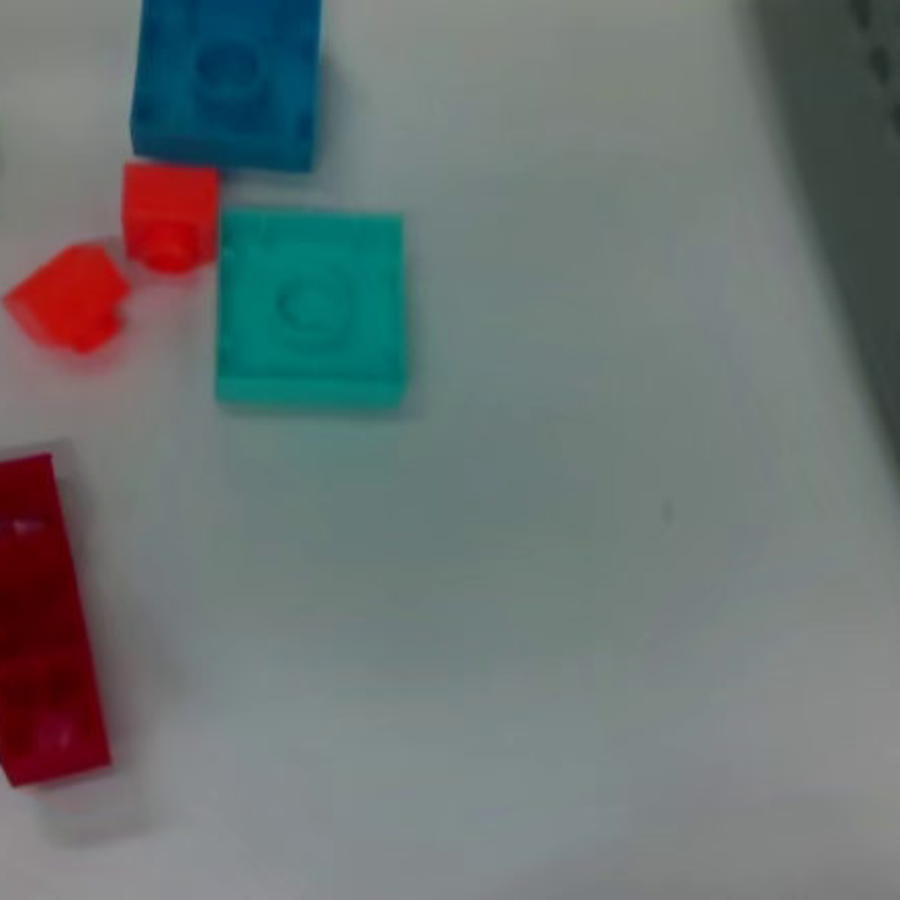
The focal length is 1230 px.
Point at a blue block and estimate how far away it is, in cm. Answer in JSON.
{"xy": [226, 91], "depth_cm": 21.8}
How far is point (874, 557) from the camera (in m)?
0.217
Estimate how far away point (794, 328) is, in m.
0.228
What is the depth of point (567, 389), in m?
0.220
